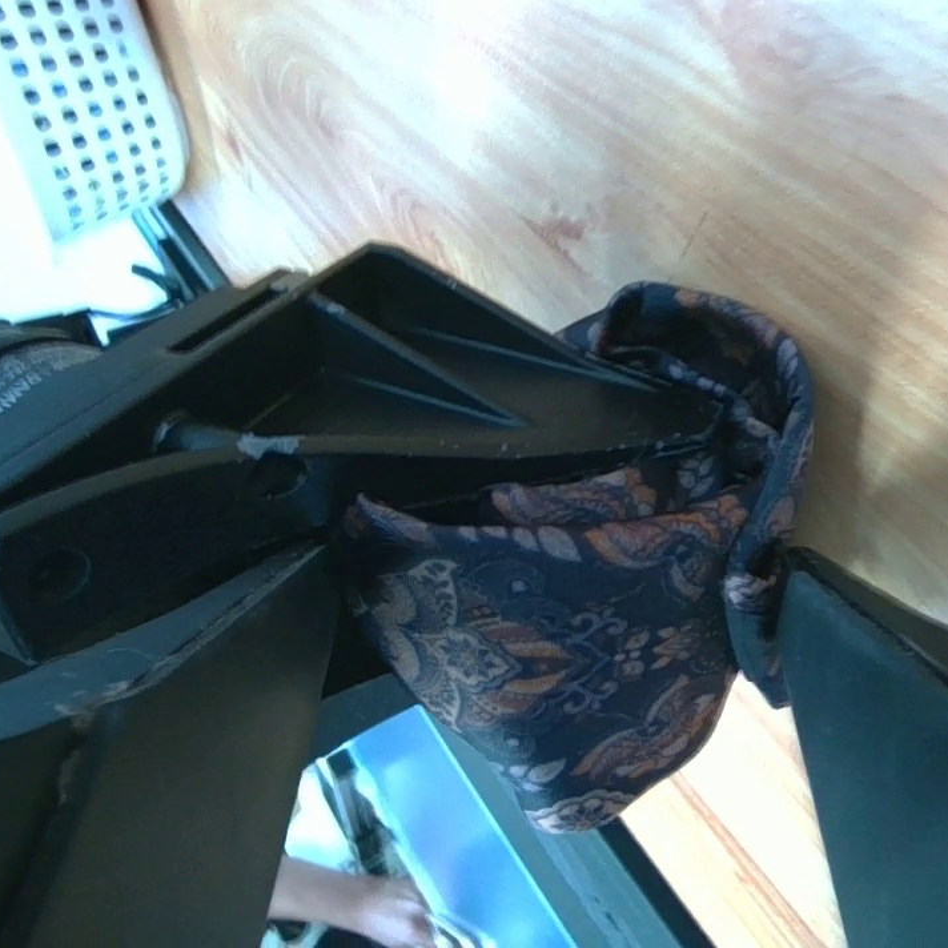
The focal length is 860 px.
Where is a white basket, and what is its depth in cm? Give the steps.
Pixel: (92, 88)
Opposite edges: (1, 118), (153, 53)
Size in the image = sqrt((153 - 1)^2 + (118 - 53)^2) = 165 px
True size ≈ 7.9 cm
Distance = focal length * true size / size in the image = 860 * 7.9 / 165 = 41.2 cm
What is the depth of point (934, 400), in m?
0.13
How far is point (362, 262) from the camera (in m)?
0.17
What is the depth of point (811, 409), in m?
0.14
